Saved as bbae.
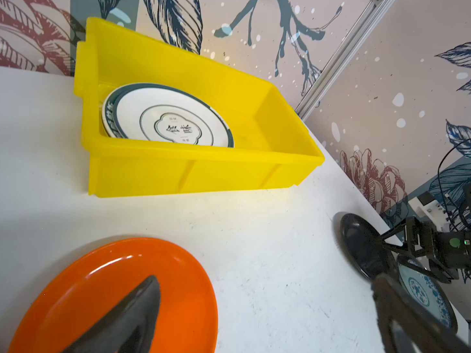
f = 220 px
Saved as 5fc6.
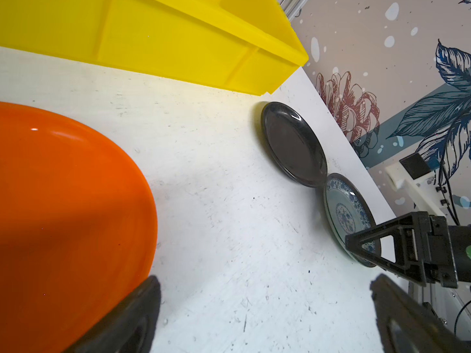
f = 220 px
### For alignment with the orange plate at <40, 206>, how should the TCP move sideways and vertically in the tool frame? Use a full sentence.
The in-plane displacement between the gripper axis and the orange plate at <40, 206> amounts to 13.5 cm to the left and 0.6 cm up.

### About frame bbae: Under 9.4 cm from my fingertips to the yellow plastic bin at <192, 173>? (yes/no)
No

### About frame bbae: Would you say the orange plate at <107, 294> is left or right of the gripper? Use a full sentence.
The orange plate at <107, 294> is positioned to the gripper's left.

